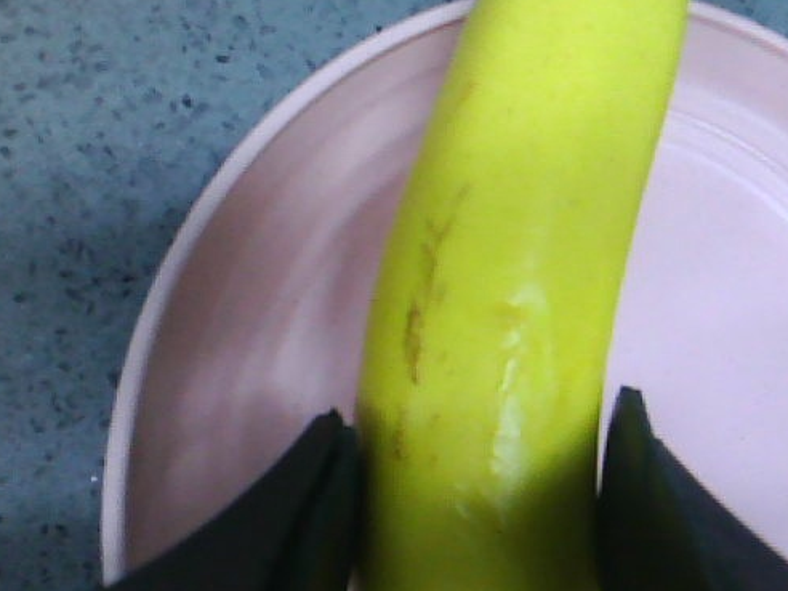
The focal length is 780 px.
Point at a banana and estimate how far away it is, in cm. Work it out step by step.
Position in the image: (489, 325)
Edge pixels: (368, 320), (607, 348)
Size in pixels = sqrt((607 - 368)^2 + (348 - 320)^2) = 241 px
Actual size: about 3.6 cm
Distance from the camera = focal length * actual size / size in pixels = 780 * 3.6 / 241 = 11.7 cm
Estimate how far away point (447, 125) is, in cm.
11.9
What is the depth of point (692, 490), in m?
0.098
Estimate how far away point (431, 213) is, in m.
0.116
